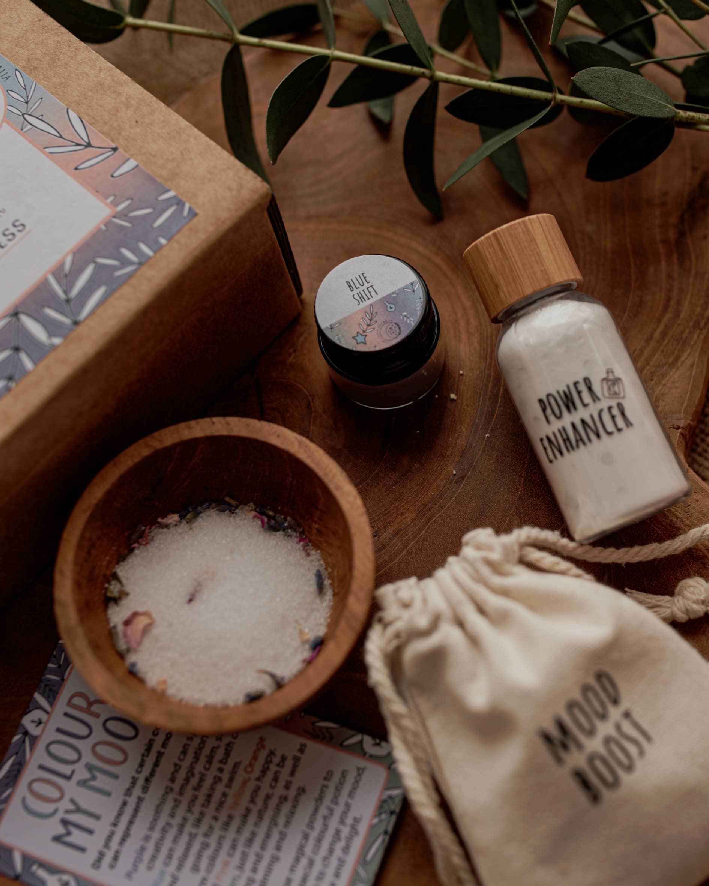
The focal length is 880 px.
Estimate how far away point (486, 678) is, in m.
0.23
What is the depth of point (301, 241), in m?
0.30
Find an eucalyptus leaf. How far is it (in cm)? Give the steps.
Location: (239, 111)
Endpoints: (230, 48), (266, 181)
Apparent size = √((266 - 230)² + (181 - 48)²) = 138 px
True size ≈ 4.5 cm
Depth = focal length · true size / apparent size = 880 · 4.5 / 138 = 28.7 cm
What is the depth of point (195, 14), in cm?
34.0
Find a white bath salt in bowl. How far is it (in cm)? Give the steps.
Location: (220, 604)
Endpoints: (111, 627), (328, 579)
Apparent size = √((328 - 111)² + (627 - 579)²) = 222 px
True size ≈ 6.4 cm
Depth = focal length · true size / apparent size = 880 · 6.4 / 222 = 25.4 cm
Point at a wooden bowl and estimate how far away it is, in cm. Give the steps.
Location: (198, 482)
Endpoints: (65, 641), (341, 471)
Apparent size = √((341 - 65)² + (641 - 471)²) = 324 px
True size ≈ 9.1 cm
Depth = focal length · true size / apparent size = 880 · 9.1 / 324 = 24.7 cm
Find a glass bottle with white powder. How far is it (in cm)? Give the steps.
Location: (573, 383)
Endpoints: (503, 226), (636, 521)
Apparent size = √((636 - 503)² + (521 - 226)²) = 324 px
True size ≈ 9.1 cm
Depth = focal length · true size / apparent size = 880 · 9.1 / 324 = 24.7 cm
